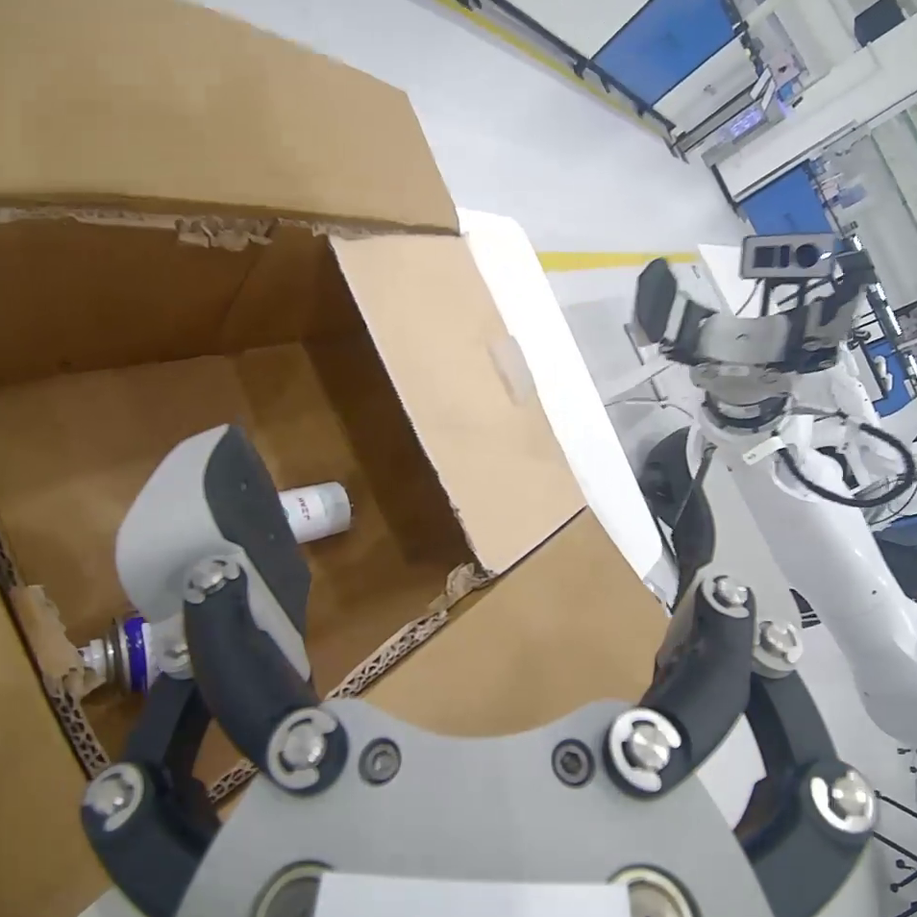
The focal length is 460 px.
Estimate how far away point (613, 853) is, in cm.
4.8
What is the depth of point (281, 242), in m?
0.262
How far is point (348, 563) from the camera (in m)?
0.366
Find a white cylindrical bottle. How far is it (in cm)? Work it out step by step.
Location: (318, 512)
Edge pixels: (311, 485), (323, 538)
Size in the image = √((323 − 311)² + (538 − 485)²) = 54 px
Physical size ≈ 3.9 cm
Depth = focal length × physical size ÷ size in the image = 460 × 3.9 ÷ 54 = 33.2 cm
